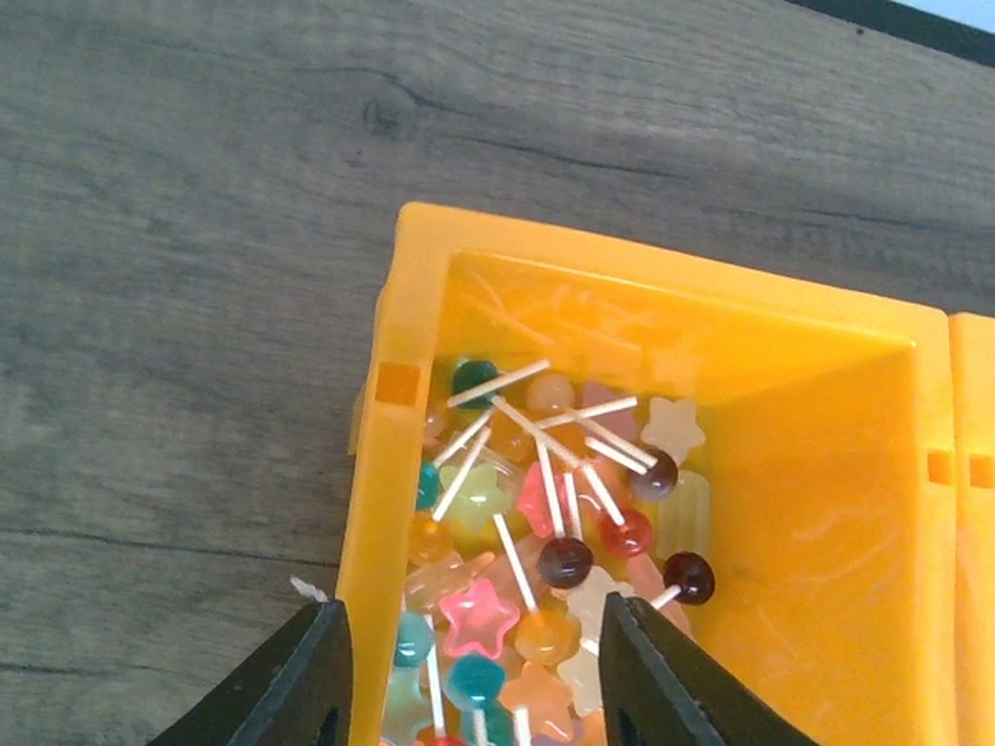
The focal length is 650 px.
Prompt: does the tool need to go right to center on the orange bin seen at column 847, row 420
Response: yes

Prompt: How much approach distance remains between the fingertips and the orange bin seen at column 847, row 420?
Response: 57 mm ahead.

